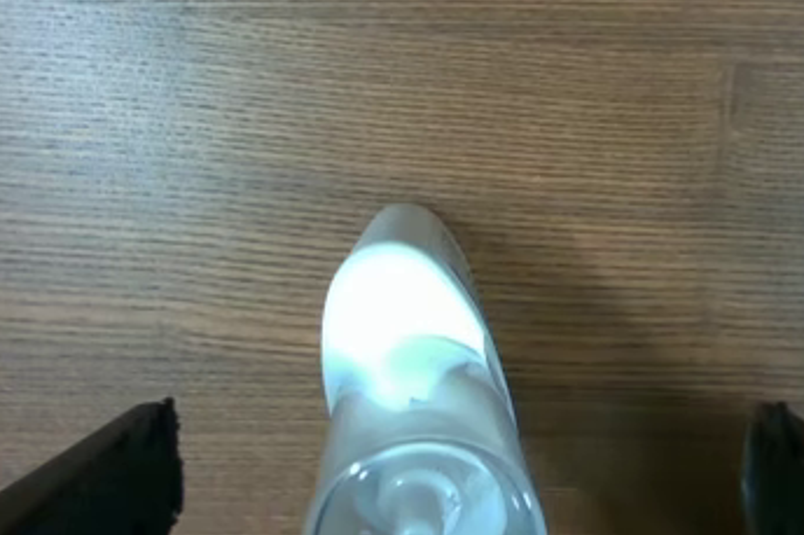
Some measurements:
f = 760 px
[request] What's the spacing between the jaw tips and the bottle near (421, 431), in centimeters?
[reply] Approximately 0.6 centimeters.
